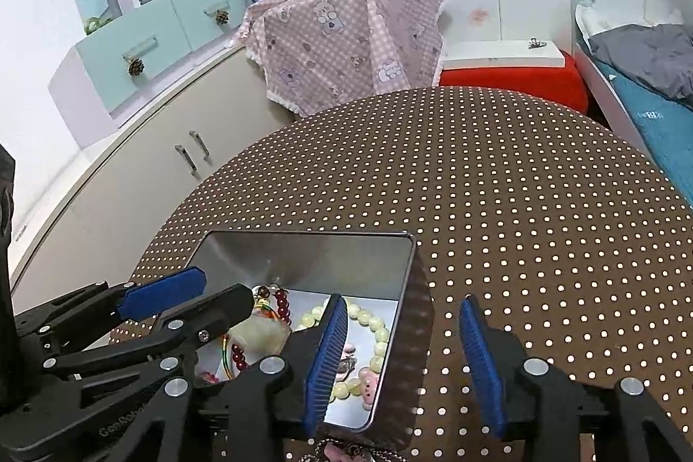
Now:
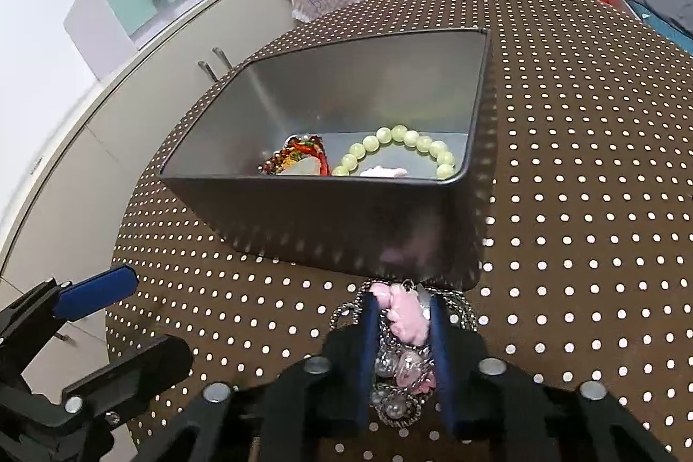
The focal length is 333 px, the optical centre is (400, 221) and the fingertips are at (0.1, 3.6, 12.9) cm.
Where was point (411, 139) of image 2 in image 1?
[353, 312]
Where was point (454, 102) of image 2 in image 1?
[388, 283]
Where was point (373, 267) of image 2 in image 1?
[326, 433]
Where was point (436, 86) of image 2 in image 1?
[371, 272]
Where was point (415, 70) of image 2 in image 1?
[353, 257]
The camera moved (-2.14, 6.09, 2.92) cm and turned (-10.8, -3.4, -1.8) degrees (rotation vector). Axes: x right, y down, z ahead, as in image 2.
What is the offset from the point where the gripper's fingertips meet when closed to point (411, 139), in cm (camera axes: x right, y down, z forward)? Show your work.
In image 1: (353, 312)
Lens distortion: small
Without the rotation = (353, 312) rotated by (10.8, 3.4, 1.8) degrees = (372, 246)
Disparity in y = 246 − 139 = 107 px
Pixels from centre = 246 − 221 = 25 px
Depth = (focal length × move down − pixels from centre × move ahead) ÷ disparity = (333 × 6.09 − 25 × 2.92) ÷ 107 = (2027.97 − 73) ÷ 107 = 1954.97 ÷ 107 = 18.3 cm
Right of the camera = (x − centre x) × depth ÷ focal length = (411 − 400) × 18.3 ÷ 333 = 0.6 cm
Down from the camera = (y − centre y) × depth ÷ focal length = (139 − 221) × 18.3 ÷ 333 = -4.5 cm
From the fingertips = (right, down, depth) − fingertips = (0.6, -4.5, 18.3) − (0.1, 3.6, 12.9) = (0.5, -8.1, 5.4) cm
Is that point where the fingertips would close? no
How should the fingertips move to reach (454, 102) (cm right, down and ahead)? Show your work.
In image 1: (388, 283)
Lens distortion: small
Without the rotation = (388, 283) rotated by (10.8, 3.4, 1.8) degrees = (407, 219)
Disparity in y = 219 − 102 = 117 px
Pixels from centre = 219 − 221 = -2 px
Depth = (focal length × move down − pixels from centre × move ahead) ÷ disparity = (333 × 6.09 − (-2) × 2.92) ÷ 117 = (2027.97 − (-5.84)) ÷ 117 = 2033.81 ÷ 117 = 17.4 cm
Right of the camera ≈ 3.0 cm
Down from the camera ≈ -6.6 cm
From the fingertips = (right, down, depth) − fingertips = (3.0, -6.6, 17.4) − (0.1, 3.6, 12.9) = (2.9, -10.2, 4.5) cm
Is that point where the fingertips would close? no
